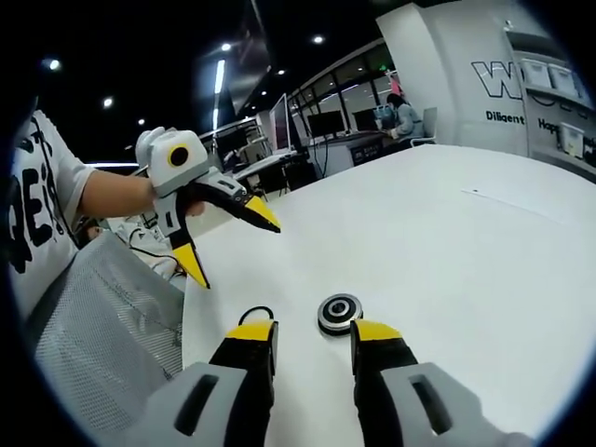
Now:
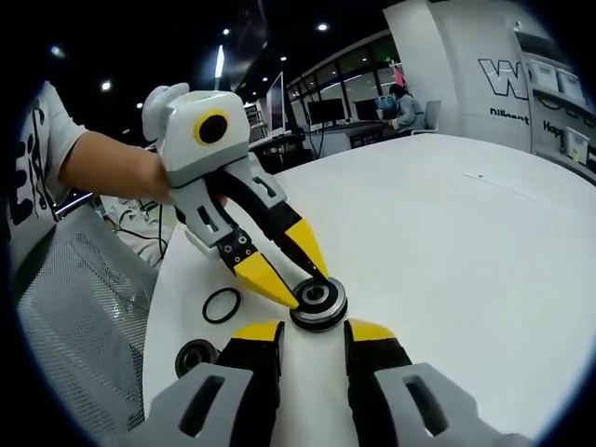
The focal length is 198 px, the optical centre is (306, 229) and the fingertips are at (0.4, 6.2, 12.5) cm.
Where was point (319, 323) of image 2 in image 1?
[341, 329]
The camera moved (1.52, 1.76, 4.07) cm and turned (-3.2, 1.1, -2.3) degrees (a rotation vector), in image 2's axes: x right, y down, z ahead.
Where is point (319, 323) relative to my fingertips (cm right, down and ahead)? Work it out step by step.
Same point in image 1: (341, 329)
Lens distortion: too large to triangulate
Estimated depth ≈ 12.2 cm
Right of the camera ≈ 0.9 cm
Down from the camera ≈ 6.3 cm
Offset = (right, down, depth) - fingertips = (0.9, 6.3, 12.2) - (0.4, 6.2, 12.5) = (0.5, 0.1, -0.3) cm
Between the fingers? yes
